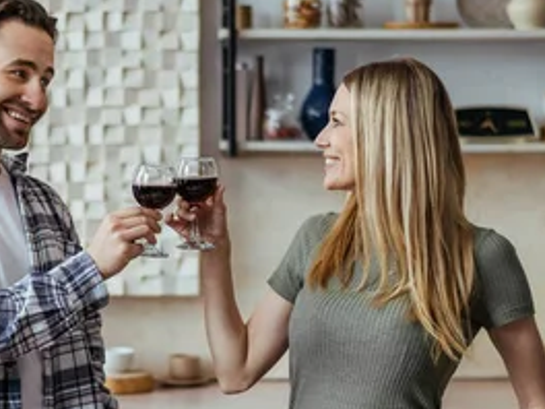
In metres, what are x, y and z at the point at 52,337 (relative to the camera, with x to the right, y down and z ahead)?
(-0.35, 0.21, 2.46)

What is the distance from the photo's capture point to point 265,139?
4.50 m

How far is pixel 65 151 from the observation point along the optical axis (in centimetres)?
458

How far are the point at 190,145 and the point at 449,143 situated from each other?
189 cm

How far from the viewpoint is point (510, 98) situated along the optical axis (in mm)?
4689

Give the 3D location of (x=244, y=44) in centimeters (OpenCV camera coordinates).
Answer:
(-8, -46, 460)

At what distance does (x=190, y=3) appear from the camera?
4.55m

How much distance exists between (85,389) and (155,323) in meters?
1.95

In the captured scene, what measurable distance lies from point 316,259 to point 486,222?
201 centimetres

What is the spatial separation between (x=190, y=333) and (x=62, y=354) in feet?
6.50

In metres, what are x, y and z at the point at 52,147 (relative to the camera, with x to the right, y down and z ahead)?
(-0.64, -0.17, 4.57)

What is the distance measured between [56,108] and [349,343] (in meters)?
2.09

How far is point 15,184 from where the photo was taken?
2.81 meters

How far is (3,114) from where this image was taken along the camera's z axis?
8.78 ft

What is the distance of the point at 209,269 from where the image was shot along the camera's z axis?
2.80 m

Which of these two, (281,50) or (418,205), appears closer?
(418,205)

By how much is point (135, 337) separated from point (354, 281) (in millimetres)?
2011

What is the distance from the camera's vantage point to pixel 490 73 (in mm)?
4686

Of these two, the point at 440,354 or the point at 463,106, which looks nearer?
the point at 440,354

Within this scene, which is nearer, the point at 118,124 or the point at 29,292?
the point at 29,292

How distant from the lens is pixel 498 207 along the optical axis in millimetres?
4720
